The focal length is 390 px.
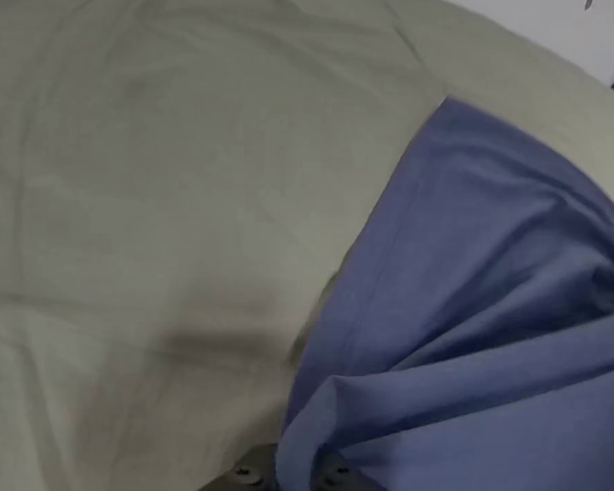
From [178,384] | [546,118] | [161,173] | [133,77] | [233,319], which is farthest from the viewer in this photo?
[546,118]

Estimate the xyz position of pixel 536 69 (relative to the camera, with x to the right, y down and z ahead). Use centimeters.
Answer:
(43.8, -34.3, 62.1)

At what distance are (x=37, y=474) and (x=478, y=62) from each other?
657mm

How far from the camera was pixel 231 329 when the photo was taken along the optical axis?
0.182m

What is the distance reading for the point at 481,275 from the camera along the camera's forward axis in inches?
8.98

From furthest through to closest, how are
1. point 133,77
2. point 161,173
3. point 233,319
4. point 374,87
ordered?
point 374,87, point 133,77, point 161,173, point 233,319

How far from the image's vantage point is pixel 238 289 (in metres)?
0.196

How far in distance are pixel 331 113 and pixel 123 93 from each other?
16.9 cm

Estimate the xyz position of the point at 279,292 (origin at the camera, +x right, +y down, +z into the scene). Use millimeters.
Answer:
(-14, 24, 200)

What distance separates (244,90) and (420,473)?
294 millimetres

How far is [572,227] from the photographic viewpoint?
0.278m

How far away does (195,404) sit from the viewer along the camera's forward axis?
0.511 feet

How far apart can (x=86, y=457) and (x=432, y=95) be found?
41.5 centimetres

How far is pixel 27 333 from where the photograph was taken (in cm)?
15.4

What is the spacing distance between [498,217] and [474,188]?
0.031m

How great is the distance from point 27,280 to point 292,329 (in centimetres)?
14.4

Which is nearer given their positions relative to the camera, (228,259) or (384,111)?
(228,259)

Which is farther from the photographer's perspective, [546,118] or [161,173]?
[546,118]

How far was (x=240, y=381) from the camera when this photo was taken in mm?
167

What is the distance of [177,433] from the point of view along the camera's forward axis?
0.146 meters

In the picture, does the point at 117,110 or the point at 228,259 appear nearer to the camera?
the point at 228,259

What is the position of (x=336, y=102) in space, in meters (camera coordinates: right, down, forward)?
(0.026, -0.123, 0.322)

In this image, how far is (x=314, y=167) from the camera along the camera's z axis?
0.865ft
